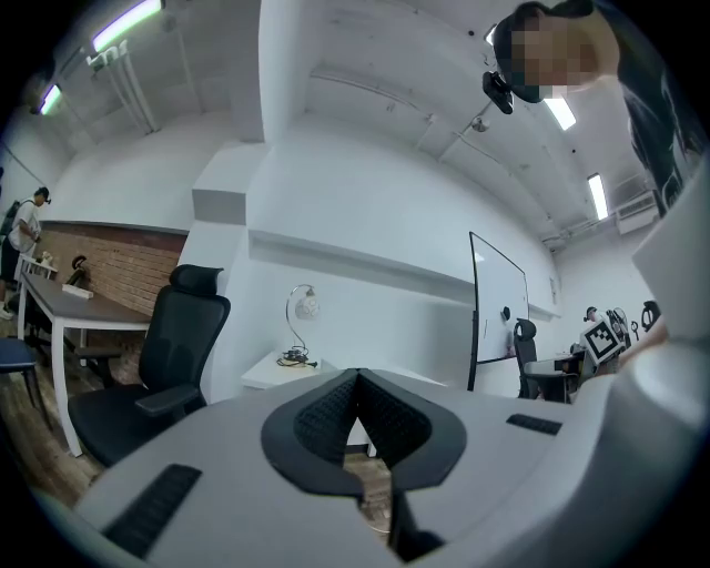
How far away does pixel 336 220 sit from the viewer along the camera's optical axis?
1.143 m

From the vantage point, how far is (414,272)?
135.7 cm

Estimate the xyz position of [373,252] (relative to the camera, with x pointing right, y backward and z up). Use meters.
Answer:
(0.126, -1.167, 0.221)

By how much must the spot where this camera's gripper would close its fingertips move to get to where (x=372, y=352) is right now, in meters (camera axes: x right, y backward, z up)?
(0.114, -1.057, -0.450)

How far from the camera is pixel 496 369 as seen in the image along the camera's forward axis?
1449 millimetres

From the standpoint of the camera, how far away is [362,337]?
117.1cm

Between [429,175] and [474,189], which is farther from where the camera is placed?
[474,189]

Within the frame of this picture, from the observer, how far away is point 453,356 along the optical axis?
4.457 ft

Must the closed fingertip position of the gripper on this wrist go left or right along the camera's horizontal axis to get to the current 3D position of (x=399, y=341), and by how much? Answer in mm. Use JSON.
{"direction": "right", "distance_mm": 339}

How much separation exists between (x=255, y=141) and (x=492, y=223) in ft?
8.972

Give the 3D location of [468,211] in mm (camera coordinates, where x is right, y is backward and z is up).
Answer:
(1344, -1678, 860)

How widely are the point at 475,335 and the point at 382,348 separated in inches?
25.43

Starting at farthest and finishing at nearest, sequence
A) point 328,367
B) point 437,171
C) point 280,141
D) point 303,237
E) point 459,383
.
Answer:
point 437,171 → point 459,383 → point 280,141 → point 303,237 → point 328,367

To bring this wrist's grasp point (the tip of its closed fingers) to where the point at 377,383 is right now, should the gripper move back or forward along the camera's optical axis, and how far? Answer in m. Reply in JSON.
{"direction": "back", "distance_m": 0.020}

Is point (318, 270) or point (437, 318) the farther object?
point (437, 318)

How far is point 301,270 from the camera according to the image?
1.156 meters

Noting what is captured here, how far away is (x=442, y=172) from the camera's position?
1710mm

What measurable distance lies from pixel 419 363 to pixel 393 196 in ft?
4.716

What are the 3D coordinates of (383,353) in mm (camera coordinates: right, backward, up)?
(208, -1189, -523)

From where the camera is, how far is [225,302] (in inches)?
27.02

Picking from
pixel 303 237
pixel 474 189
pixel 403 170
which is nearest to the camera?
pixel 303 237

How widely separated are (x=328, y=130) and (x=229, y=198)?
1315mm

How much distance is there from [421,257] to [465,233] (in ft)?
2.503

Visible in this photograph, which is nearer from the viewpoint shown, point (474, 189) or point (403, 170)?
point (403, 170)

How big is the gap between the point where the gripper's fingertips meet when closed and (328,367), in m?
0.592

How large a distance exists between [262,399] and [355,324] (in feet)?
3.743

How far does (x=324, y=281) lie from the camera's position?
46.66 inches
